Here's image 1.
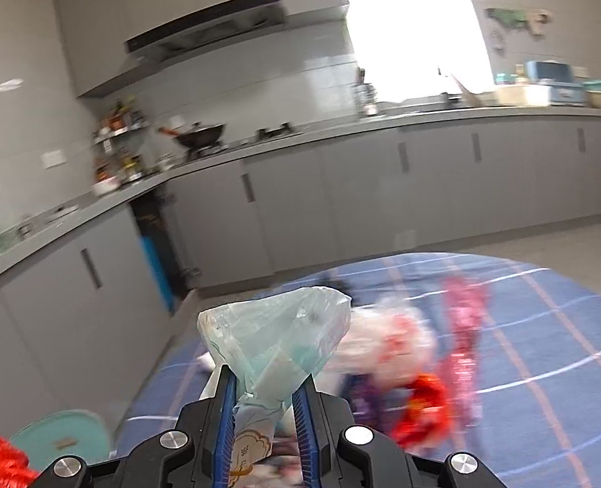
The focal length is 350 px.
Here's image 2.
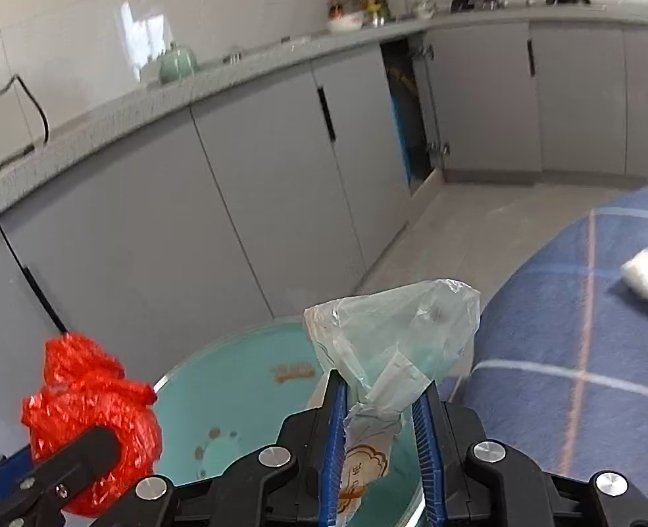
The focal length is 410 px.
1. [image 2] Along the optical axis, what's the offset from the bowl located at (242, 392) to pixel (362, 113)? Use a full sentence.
Measured from the camera, pixel (362, 113) sits behind the bowl located at (242, 392) by 82.7 centimetres.
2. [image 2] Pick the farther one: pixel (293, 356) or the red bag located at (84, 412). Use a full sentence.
When pixel (293, 356) and the red bag located at (84, 412) are compared by camera distance, the farther is pixel (293, 356).
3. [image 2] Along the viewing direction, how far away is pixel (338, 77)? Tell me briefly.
The camera sees pixel (338, 77) at a depth of 104.0 centimetres.
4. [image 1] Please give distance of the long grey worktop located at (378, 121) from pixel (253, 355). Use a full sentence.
The distance from the long grey worktop located at (378, 121) to pixel (253, 355) is 174.1 centimetres.
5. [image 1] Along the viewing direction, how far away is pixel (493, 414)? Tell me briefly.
Pixel (493, 414) lies at roughly 24.3 centimetres from the camera.
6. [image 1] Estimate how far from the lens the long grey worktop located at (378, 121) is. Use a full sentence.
Along the camera's viewing axis, the long grey worktop located at (378, 121) is 166.8 centimetres out.
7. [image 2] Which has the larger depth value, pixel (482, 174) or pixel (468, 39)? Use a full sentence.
Of pixel (482, 174) and pixel (468, 39), the one sitting further away is pixel (482, 174).
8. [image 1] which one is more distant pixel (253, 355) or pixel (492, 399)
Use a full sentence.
Given pixel (253, 355) and pixel (492, 399), the farther one from the lens is pixel (492, 399).
